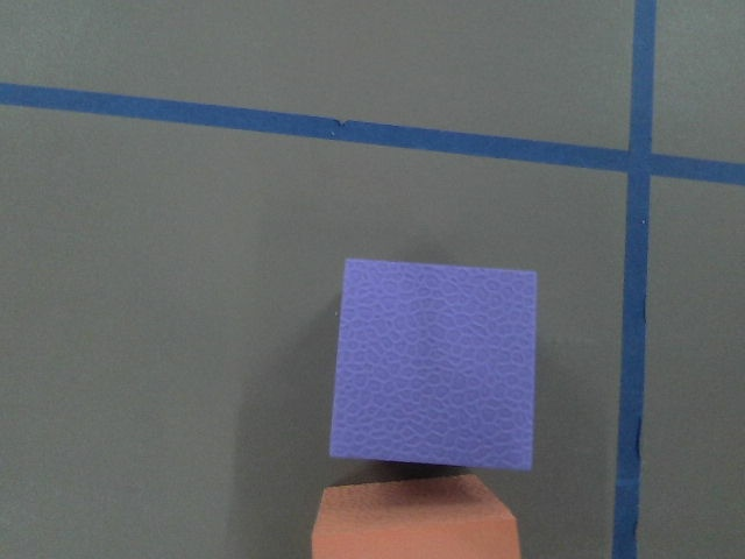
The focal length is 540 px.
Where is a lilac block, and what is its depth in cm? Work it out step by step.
Position in the image: (435, 360)
Edge pixels: (337, 357), (534, 371)
Size in pixels = sqrt((534 - 337)^2 + (371 - 357)^2) = 197 px
Real size: about 5.9 cm
Depth = focal length * real size / size in pixels = 540 * 5.9 / 197 = 16.2 cm
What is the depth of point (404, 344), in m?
0.163
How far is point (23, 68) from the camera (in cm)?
23.9
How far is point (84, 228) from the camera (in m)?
0.230
